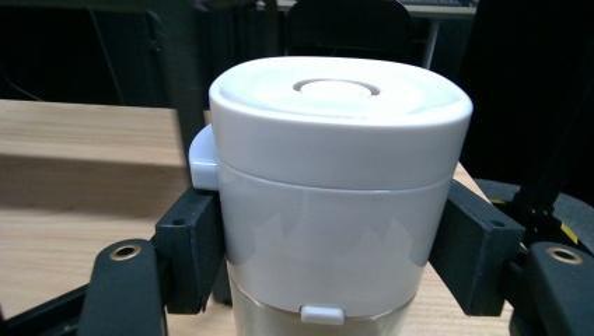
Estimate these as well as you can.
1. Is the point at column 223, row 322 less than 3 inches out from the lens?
No
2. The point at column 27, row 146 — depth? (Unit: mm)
About 383 millimeters
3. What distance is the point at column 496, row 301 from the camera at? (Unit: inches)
About 2.8 inches
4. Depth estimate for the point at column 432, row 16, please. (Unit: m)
About 1.123 meters
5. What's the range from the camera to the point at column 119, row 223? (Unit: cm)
About 26.4 centimeters
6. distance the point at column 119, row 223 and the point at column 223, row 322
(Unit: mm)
About 141 millimeters
